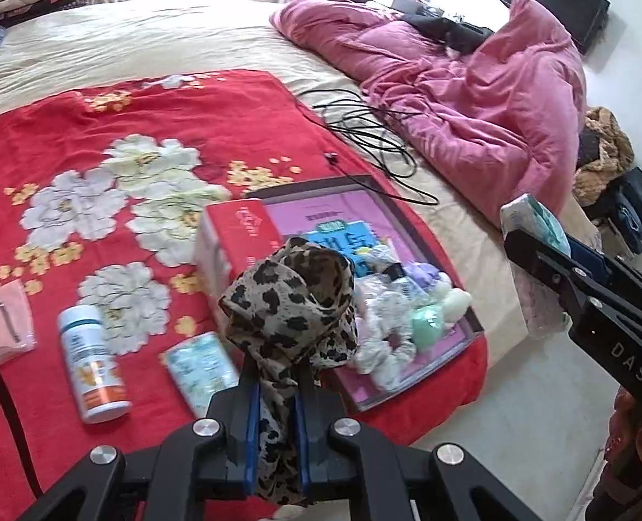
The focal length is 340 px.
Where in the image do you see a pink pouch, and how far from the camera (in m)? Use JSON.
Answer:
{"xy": [0, 325], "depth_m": 0.226}

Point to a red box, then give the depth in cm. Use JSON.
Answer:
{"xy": [235, 250], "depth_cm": 30.4}

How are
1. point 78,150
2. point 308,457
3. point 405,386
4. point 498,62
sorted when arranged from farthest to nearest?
point 498,62 → point 78,150 → point 405,386 → point 308,457

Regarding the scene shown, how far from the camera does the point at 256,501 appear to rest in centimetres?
25.0

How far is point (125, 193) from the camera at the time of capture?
0.407 metres

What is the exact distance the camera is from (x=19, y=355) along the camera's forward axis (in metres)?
0.230

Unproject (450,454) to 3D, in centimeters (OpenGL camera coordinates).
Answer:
(3.2, -4.4, -6.5)

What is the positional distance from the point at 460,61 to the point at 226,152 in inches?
32.93

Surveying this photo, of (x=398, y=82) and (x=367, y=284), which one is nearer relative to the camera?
(x=367, y=284)

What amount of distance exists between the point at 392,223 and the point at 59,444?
1.726 feet

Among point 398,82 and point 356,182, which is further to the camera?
point 398,82

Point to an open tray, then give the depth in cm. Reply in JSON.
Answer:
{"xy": [471, 325], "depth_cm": 43.1}

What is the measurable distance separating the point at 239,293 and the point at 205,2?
5.682 ft

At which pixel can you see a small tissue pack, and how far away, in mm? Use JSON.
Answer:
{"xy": [203, 372], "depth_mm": 282}

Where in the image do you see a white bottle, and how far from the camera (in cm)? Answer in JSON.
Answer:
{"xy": [92, 365], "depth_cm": 23.4}

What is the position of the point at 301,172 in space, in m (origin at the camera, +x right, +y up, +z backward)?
(-0.030, 0.145, -0.537)

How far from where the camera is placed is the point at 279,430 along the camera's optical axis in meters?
0.095

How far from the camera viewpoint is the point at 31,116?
0.412 m

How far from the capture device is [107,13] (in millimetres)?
914

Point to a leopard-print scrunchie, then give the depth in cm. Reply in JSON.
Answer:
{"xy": [292, 314], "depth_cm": 10.3}

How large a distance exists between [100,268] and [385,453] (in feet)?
1.235

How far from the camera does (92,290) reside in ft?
1.013

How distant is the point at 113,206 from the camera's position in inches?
15.26
